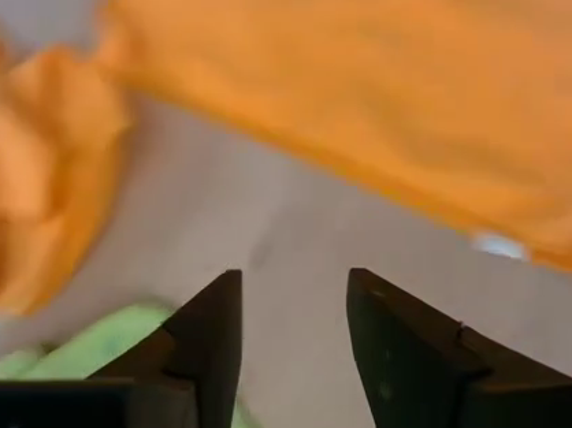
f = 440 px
Determine the vertical component, in the gripper camera image, of the orange towel at (471,84)'s offset from the gripper's pointing line. Tell me briefly. -> Moving 4.3 centimeters up aligns it.
Determine the vertical component, in the gripper camera image, of the fluffy lime green microfiber towel at (103,342)'s offset from the gripper's pointing line. Tell me briefly. -> Moving 11.3 centimeters down aligns it.
how far forward along the gripper's pointing direction is the orange towel at (471,84) relative to the finger tips
Tell me briefly. -> The orange towel at (471,84) is 13.6 centimeters ahead.
How far away is the white tag from the hand's fingertips? Tell me briefly. -> Around 16.4 centimeters, I'd say.
How far should the hand move laterally to line up with the orange towel at (471,84)? Tell me briefly. -> Maybe 10.0 centimeters to the right.
Left or right of the gripper: the fluffy lime green microfiber towel at (103,342)? Tell me briefly. -> Left, no doubt.
